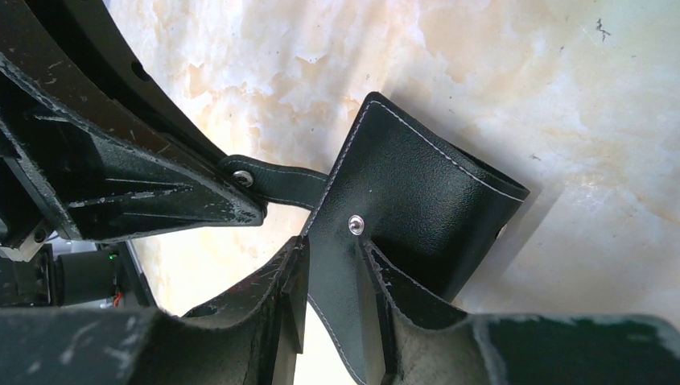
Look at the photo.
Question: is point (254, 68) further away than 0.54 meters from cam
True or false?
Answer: False

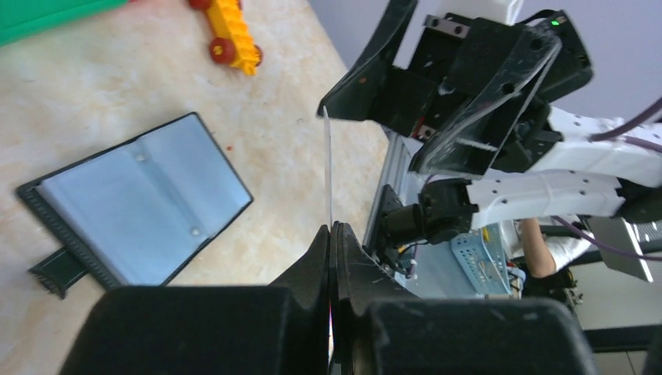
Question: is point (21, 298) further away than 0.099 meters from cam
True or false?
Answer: True

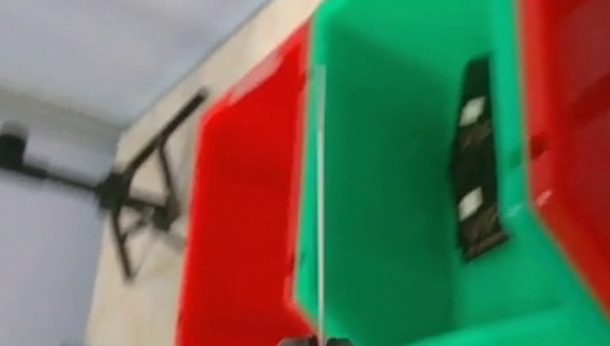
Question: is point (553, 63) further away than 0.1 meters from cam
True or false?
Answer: True

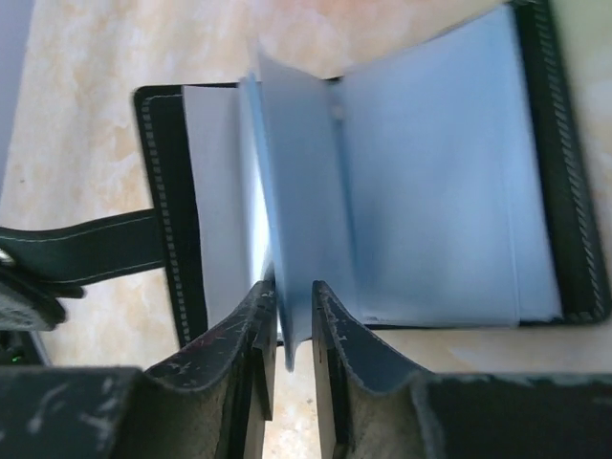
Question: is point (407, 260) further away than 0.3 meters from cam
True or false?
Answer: False

